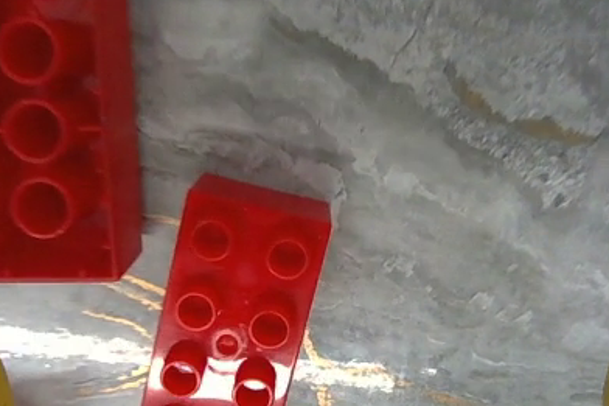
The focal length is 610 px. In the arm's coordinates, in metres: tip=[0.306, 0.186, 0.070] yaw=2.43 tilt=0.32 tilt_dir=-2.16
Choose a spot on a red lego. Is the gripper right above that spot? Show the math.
Red lego: pixel (254, 241)
Where the gripper would land: (314, 292)
Gap right in the picture ≈ -0.013 m
Gap up in the picture ≈ 0.012 m
Picture right, in the arm's axes = (cos(yaw), sin(yaw)) = (cos(2.43), sin(2.43)) = (-0.757, 0.653)
Picture up, in the arm's axes = (-sin(yaw), cos(yaw)) = (-0.653, -0.757)
Move = gap right × picture right + gap up × picture up = -0.013 × (-0.757, 0.653) + 0.012 × (-0.653, -0.757) = (0.002, -0.018) m
New position = tip + move = (0.306, 0.186) + (0.002, -0.018) = (0.308, 0.168) m
Length of the move = √(0.002² + (-0.018)²) = 0.018 m
Lined up (within 0.02 m)? 0.018 < 0.02, so yes
